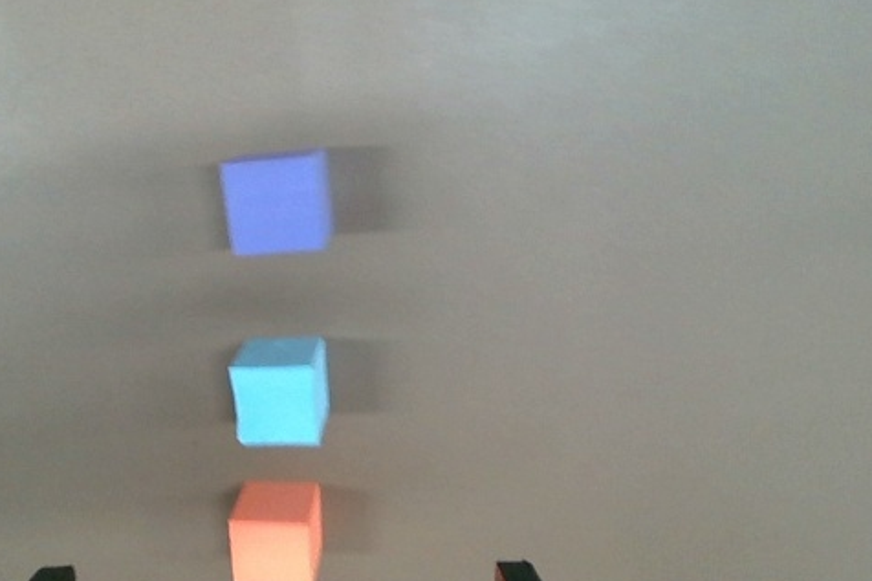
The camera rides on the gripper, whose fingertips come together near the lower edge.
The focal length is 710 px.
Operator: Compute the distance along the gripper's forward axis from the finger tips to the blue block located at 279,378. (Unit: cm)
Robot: 32.5
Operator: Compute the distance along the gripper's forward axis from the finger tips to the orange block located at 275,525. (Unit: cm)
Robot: 35.5
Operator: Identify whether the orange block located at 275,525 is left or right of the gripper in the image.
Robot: left
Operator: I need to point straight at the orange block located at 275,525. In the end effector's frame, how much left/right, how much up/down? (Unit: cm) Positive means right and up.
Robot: -3.0, -13.9
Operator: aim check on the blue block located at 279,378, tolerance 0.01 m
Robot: No.
